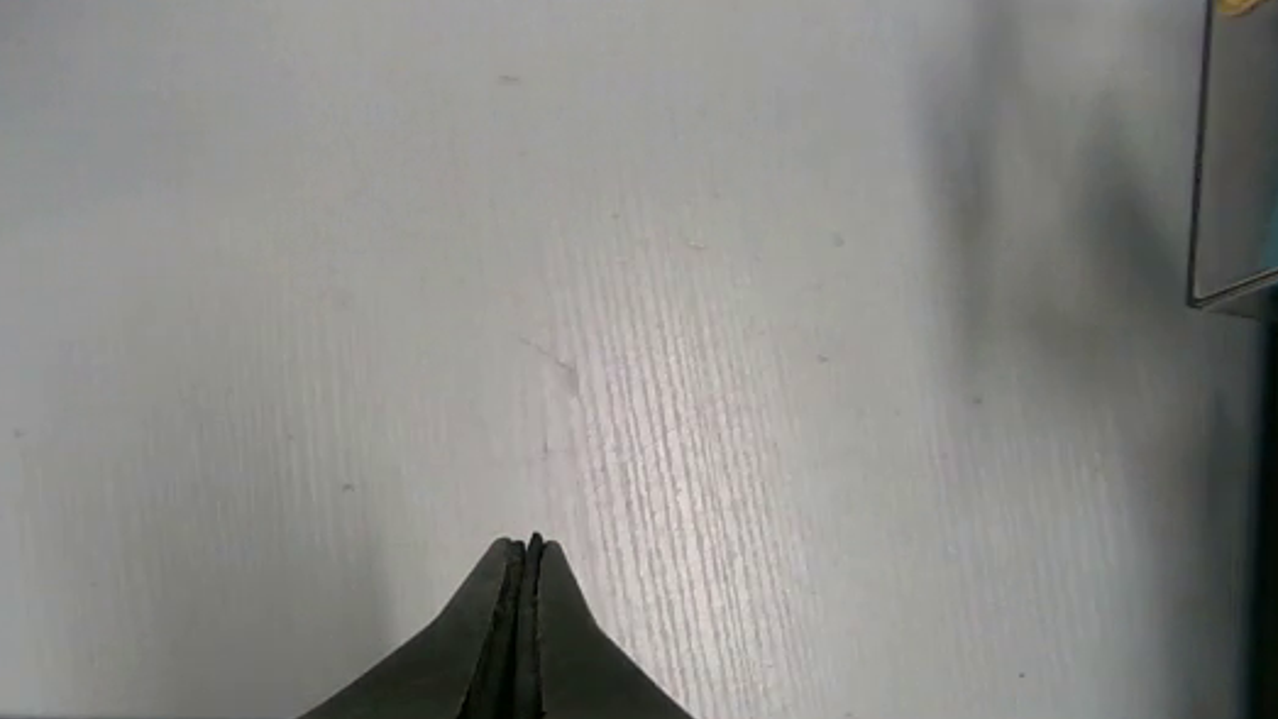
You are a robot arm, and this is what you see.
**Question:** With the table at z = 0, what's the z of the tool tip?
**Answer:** I'd estimate 15.2 cm.

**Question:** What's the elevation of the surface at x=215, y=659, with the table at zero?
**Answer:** It's 0.0 cm up.

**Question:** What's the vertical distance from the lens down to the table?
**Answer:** It's 30.3 cm up.

